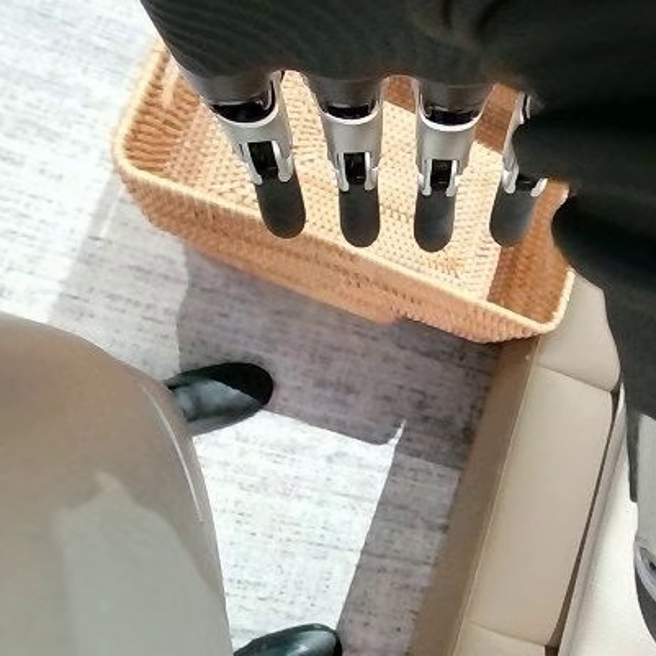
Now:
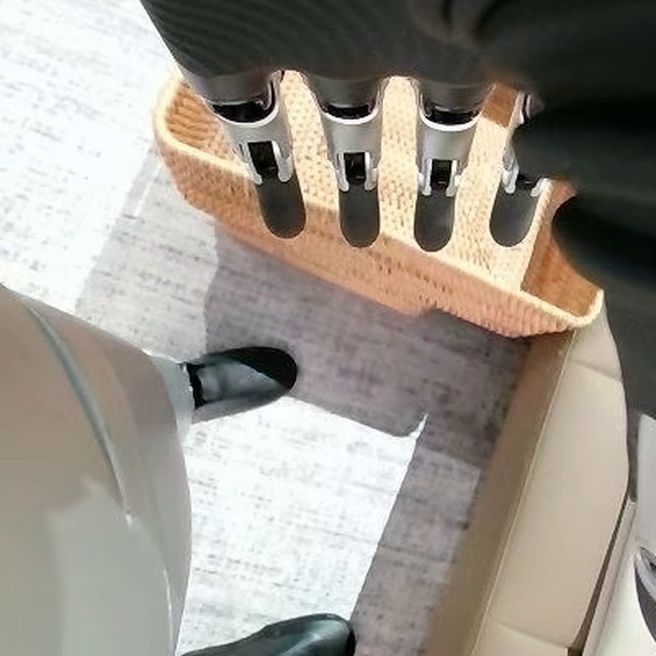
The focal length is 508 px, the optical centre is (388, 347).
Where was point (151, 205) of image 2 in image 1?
[117, 225]
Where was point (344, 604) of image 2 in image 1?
[330, 613]
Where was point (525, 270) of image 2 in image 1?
[493, 277]
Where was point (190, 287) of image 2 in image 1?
[161, 306]
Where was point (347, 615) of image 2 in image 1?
[333, 625]
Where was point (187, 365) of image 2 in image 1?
[167, 385]
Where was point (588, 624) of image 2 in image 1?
[562, 624]
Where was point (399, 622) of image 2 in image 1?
[385, 627]
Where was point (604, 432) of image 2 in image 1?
[572, 434]
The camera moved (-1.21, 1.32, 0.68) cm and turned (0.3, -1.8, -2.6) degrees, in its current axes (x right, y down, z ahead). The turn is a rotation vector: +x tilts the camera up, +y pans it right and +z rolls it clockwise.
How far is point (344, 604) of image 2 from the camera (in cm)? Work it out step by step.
Match in image 1: (330, 613)
Lens distortion: small
Without the rotation = (330, 613) rotated by (-0.3, 1.8, 2.6) degrees = (334, 613)
Parallax in x = 334 - 344 = -10 px
Pixels from centre = 334 - 388 = -54 px
Depth = (focal length * move right - pixels from centre * move ahead) / parallax = (508 * (-1.21) - (-54) * 0.68) / (-10) = (-614.68 - (-36.72)) / (-10) = -577.96 / (-10) = 57.8 cm
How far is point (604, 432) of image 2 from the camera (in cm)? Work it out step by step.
Match in image 1: (572, 434)
Lens distortion: small
Without the rotation = (572, 434) rotated by (-0.3, 1.8, 2.6) degrees = (586, 447)
Parallax in x = 586 - 604 = -18 px
Pixels from centre = 586 - 388 = 198 px
Depth = (focal length * move right - pixels from centre * move ahead) / parallax = (508 * (-1.21) - 198 * 0.68) / (-18) = (-614.68 - 134.64) / (-18) = -749.32 / (-18) = 41.6 cm
